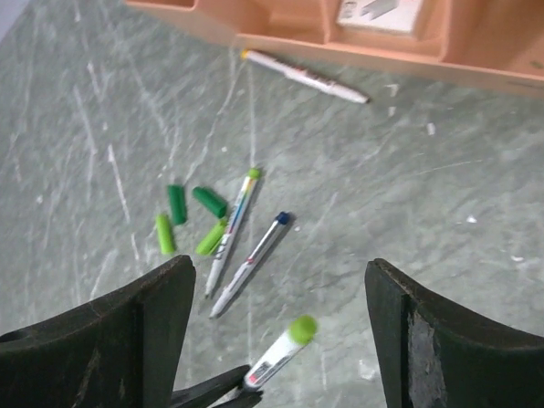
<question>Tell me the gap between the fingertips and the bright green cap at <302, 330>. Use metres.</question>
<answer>0.028</answer>
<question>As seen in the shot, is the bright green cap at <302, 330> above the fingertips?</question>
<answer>Nope</answer>
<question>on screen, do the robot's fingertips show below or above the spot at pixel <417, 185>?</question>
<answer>Below</answer>
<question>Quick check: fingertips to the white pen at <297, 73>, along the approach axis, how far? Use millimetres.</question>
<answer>211</answer>
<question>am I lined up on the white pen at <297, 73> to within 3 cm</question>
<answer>Nope</answer>
